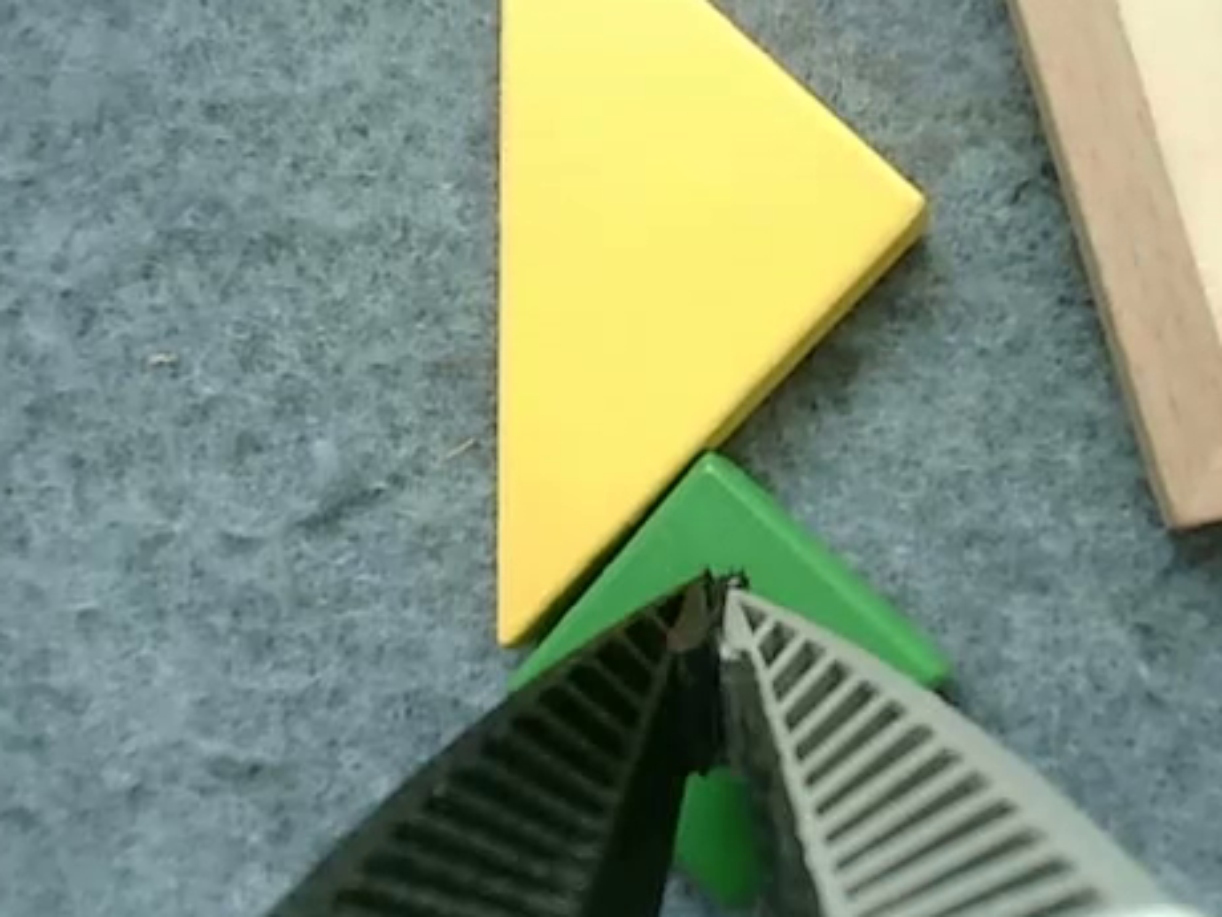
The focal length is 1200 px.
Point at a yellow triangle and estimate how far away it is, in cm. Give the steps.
Location: (694, 216)
Edges: (499, 236), (911, 239)
Size in pixels = √((911 - 499)² + (239 - 236)²) = 412 px
Real size ≈ 4.8 cm
Depth = focal length · real size / size in pixels = 1200 · 4.8 / 412 = 14.0 cm
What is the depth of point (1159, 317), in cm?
12.8
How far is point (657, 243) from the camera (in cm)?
13.8
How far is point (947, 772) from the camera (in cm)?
9.5
